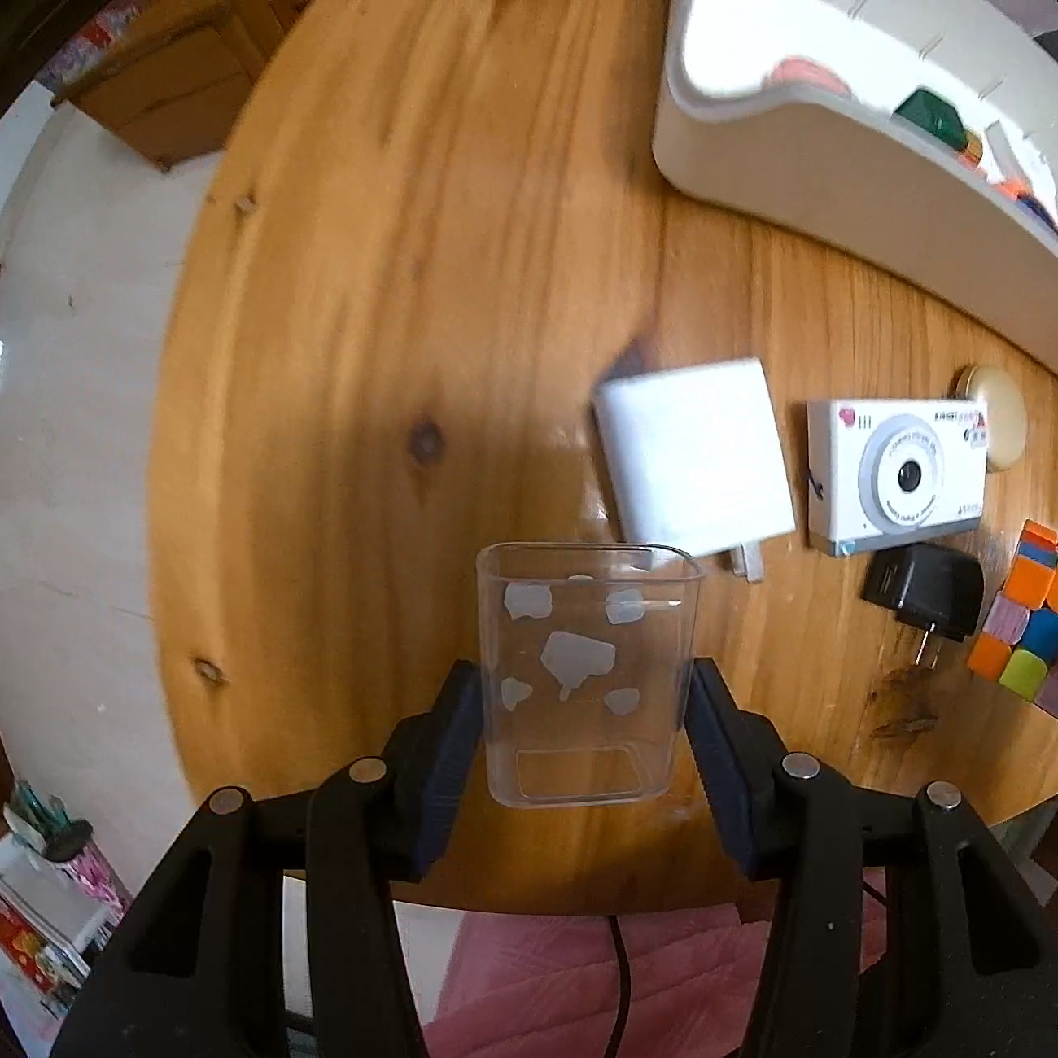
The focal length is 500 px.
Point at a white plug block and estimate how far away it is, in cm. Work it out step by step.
Location: (692, 456)
Edges: (682, 367), (704, 557)
Apparent span = sqrt((704 - 682)^2 + (557 - 367)^2) = 191 px
True span ≈ 5.7 cm
Depth = focal length * true span / apparent span = 500 * 5.7 / 191 = 14.9 cm
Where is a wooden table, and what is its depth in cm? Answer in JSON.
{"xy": [383, 326], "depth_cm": 15.9}
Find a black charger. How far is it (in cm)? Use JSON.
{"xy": [924, 591], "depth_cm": 16.8}
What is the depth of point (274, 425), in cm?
15.9
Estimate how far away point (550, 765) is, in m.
0.109
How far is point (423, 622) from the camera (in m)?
0.173
